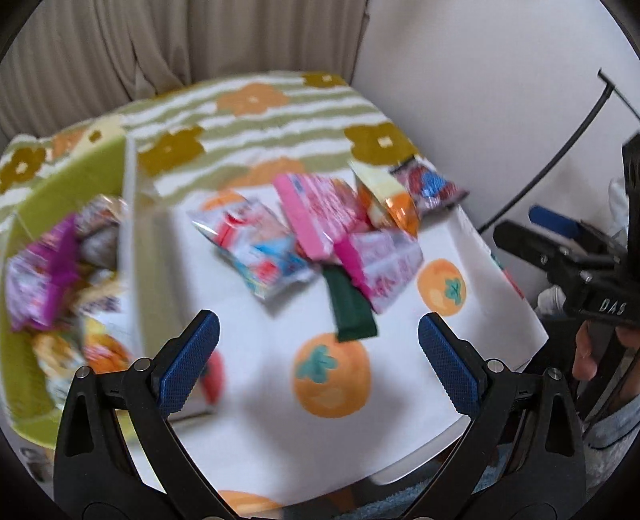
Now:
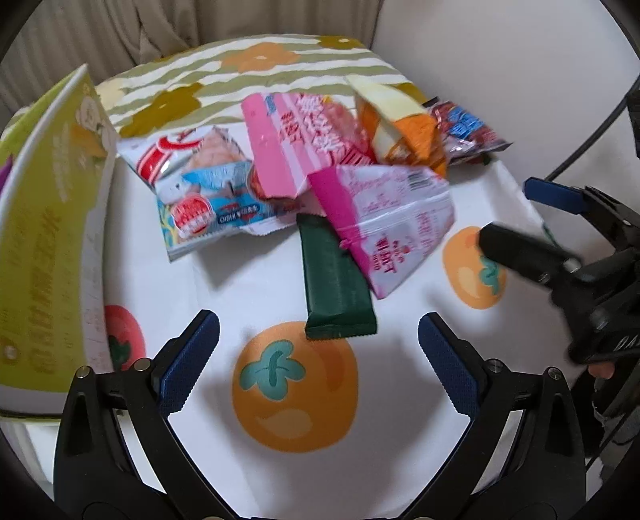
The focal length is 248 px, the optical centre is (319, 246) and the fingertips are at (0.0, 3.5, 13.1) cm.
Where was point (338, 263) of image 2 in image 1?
[350, 294]
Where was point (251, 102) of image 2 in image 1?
[282, 182]
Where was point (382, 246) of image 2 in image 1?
[378, 282]
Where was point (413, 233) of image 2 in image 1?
[396, 272]
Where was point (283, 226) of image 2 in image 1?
[316, 273]
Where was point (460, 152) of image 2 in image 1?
[429, 209]
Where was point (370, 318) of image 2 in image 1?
[373, 326]
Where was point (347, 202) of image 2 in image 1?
[356, 257]
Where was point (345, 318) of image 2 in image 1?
[358, 327]
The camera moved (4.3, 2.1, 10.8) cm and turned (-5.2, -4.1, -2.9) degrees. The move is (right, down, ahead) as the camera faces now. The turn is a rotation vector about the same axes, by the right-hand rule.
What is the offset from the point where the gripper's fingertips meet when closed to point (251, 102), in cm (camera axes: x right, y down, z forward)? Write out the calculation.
Same point in image 1: (282, 182)
Lens distortion: too large to triangulate
Depth by eye ~ 19.0 cm
Right of the camera ~ -6.1 cm
Down from the camera ~ -13.0 cm
Offset = (right, down, depth) - fingertips = (-6.1, -13.0, 19.0) - (0.0, 3.5, 13.1) = (-6.1, -16.5, 5.9) cm
Is that point where the fingertips would close? no
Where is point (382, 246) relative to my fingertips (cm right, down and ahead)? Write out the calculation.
Same point in image 1: (378, 282)
Lens distortion: too large to triangulate
Depth by eye ~ 17.0 cm
Right of the camera = (x - centre x) * depth / focal length = (382 - 319) * 17.0 / 248 = 4.3 cm
Down from the camera = (y - centre y) * depth / focal length = (246 - 246) * 17.0 / 248 = 0.0 cm
Offset = (right, down, depth) - fingertips = (4.3, 0.0, 17.0) - (0.0, 3.5, 13.1) = (4.3, -3.5, 3.9) cm
Is that point where the fingertips would close? no
